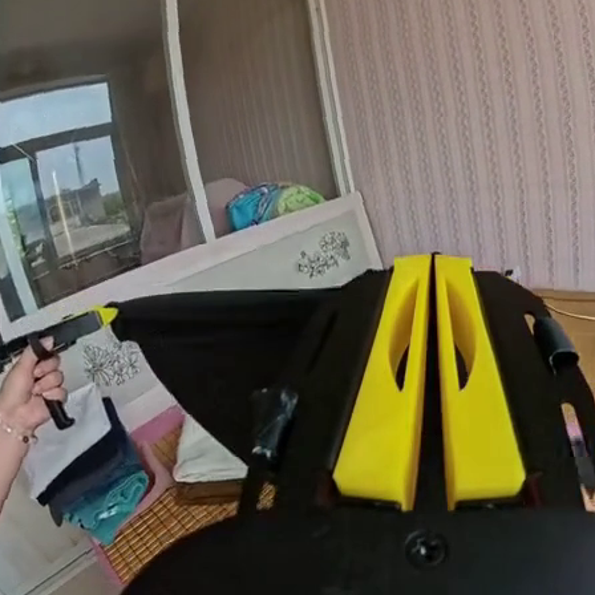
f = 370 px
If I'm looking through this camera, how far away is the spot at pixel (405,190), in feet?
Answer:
7.4
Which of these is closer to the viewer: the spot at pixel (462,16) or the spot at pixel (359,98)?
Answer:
spot at pixel (462,16)
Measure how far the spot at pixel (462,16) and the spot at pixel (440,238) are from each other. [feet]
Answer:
4.4
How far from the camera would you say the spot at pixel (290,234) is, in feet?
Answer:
6.9
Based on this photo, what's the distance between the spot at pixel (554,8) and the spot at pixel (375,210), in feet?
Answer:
5.5
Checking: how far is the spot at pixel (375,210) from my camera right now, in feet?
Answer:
8.2
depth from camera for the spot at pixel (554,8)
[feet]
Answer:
3.8
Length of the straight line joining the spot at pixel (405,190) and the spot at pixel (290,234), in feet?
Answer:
2.6
